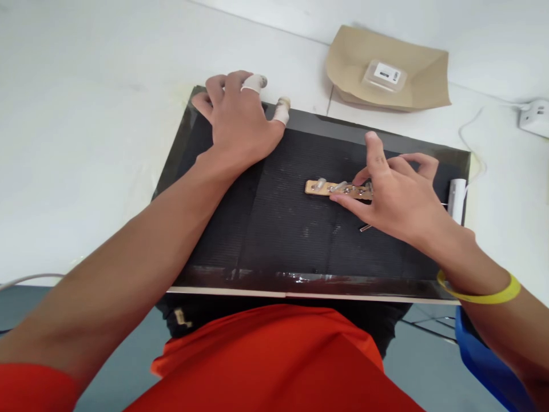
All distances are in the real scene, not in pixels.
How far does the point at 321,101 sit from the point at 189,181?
23.9 centimetres

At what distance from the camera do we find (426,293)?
23.2 cm

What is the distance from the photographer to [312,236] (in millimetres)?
234

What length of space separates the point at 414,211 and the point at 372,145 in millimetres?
96

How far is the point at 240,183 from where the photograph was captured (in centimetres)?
23.2

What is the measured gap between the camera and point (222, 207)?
23.1cm

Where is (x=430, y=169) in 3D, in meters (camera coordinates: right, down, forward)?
(0.163, -0.051, 0.160)

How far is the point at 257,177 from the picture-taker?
0.236 meters

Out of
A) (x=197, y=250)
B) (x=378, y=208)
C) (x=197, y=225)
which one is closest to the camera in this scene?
(x=378, y=208)

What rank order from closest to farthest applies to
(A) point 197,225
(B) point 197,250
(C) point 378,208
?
(C) point 378,208 < (A) point 197,225 < (B) point 197,250

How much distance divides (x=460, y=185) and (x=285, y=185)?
0.275 metres

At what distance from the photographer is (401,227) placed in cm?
15.9

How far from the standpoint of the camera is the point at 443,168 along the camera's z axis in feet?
0.823

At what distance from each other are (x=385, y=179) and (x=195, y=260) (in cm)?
24.2

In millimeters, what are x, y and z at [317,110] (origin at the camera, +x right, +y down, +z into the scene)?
(64, -186, 253)

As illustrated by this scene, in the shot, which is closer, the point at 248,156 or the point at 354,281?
the point at 248,156

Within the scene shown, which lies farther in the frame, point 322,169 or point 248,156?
point 322,169

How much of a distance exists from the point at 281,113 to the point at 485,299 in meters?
0.340

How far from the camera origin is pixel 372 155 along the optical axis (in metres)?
0.164

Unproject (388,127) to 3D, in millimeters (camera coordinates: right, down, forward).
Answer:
(179, -163, 250)

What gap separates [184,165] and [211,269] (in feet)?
0.553

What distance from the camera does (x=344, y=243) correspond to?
235 mm

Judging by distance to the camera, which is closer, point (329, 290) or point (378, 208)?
point (378, 208)
